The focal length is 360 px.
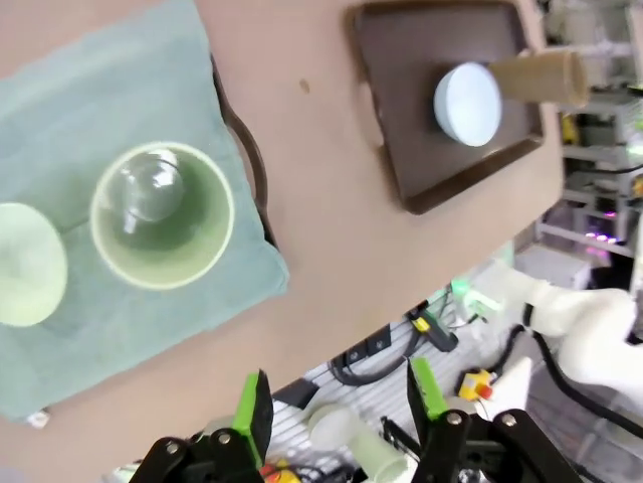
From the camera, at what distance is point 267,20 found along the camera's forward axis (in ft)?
1.145

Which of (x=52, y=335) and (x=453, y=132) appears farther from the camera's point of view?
(x=453, y=132)

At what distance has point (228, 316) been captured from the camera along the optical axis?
15.26 inches

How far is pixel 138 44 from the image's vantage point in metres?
0.277

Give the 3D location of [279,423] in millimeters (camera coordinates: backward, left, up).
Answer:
(-681, 84, -357)

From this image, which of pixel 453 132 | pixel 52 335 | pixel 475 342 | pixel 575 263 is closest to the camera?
pixel 52 335

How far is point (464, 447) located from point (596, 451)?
12.791 feet

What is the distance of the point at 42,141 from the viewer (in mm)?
268

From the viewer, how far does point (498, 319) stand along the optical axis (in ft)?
2.564

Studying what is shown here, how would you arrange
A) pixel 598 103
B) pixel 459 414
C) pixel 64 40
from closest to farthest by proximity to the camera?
pixel 459 414 → pixel 64 40 → pixel 598 103

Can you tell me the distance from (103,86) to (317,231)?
11.58 inches

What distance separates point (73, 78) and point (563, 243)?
276.6 centimetres

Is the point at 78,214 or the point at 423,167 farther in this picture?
the point at 423,167

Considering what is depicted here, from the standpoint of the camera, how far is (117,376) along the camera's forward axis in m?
0.367

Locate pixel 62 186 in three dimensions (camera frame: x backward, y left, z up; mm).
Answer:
(-291, 253, 59)

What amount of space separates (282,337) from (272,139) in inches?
9.68

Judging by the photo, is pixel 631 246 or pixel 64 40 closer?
pixel 64 40

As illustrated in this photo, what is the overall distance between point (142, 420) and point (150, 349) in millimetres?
124

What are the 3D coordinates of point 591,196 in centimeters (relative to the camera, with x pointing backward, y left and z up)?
(-172.8, -160.1, 29.9)

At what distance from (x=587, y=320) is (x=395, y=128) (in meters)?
0.532

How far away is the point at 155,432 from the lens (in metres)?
0.405

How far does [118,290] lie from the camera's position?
1.122 feet

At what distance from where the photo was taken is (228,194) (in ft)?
0.712
